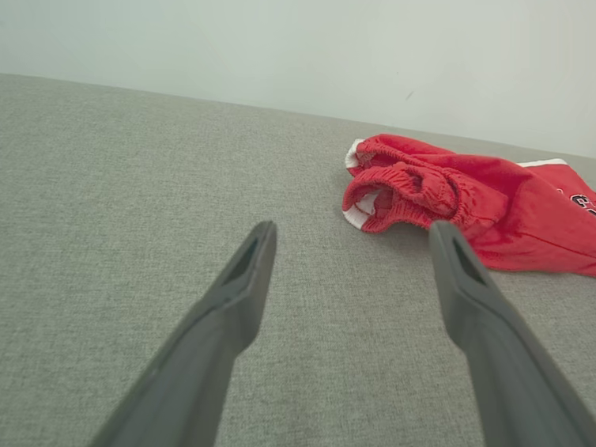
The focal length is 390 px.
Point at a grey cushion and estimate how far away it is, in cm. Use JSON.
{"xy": [54, 202], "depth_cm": 21.9}
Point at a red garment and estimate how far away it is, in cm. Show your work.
Location: (536, 223)
Endpoints: (502, 269), (517, 164)
Apparent span = sqrt((517 - 502)^2 + (269 - 164)^2) = 106 px
True span ≈ 7.3 cm
Distance = focal length * true span / apparent span = 390 * 7.3 / 106 = 26.9 cm
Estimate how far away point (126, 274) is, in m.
0.192
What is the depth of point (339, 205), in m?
0.280
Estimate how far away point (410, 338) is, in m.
0.206
